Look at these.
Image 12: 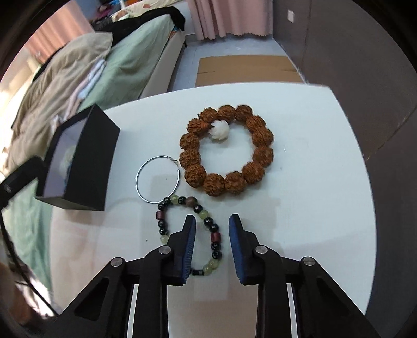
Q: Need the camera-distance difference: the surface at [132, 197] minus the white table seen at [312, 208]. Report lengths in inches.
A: 1.4 inches.
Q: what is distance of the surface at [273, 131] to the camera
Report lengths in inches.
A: It's about 5.8 inches away.
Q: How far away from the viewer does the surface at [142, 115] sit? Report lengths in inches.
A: I'd estimate 7.6 inches.
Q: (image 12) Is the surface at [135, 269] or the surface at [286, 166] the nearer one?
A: The surface at [135, 269] is in front.
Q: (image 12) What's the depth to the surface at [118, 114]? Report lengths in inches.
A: Approximately 8.1 inches.
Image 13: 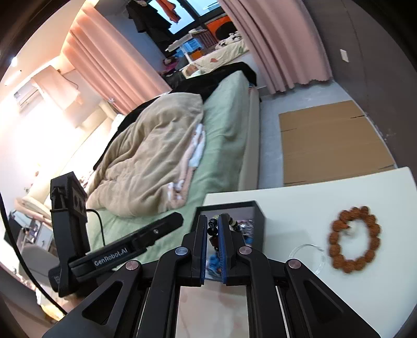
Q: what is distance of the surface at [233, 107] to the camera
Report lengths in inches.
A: About 26.3 inches.
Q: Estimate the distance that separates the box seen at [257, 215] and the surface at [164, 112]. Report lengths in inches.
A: They're about 21.9 inches apart.
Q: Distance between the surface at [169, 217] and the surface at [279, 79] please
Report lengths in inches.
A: That's roughly 59.3 inches.
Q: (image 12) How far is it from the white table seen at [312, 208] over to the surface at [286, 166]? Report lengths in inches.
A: 1.7 inches or so.
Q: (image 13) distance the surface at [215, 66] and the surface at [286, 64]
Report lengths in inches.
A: 27.0 inches
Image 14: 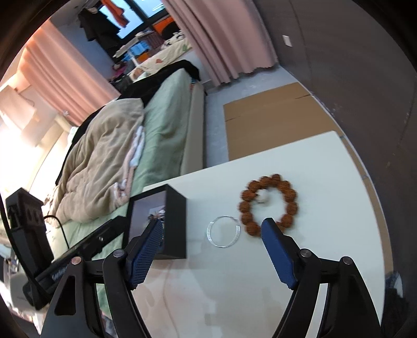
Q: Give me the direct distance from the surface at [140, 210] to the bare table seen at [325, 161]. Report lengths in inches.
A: That's roughly 13.8 inches.
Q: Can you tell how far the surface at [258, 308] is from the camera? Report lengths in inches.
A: Roughly 5.9 inches.
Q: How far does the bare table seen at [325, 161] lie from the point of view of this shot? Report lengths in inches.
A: 7.9 inches or so.
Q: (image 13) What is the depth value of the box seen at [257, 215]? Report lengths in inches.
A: Looks like 8.3 inches.
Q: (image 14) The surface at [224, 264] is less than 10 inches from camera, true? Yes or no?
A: yes
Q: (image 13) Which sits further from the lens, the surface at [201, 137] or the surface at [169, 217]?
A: The surface at [201, 137] is deeper.
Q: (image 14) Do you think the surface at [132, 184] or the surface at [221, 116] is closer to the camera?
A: That's the surface at [132, 184].
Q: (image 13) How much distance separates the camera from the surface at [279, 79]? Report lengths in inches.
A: The camera is 45.2 inches from the surface at [279, 79].
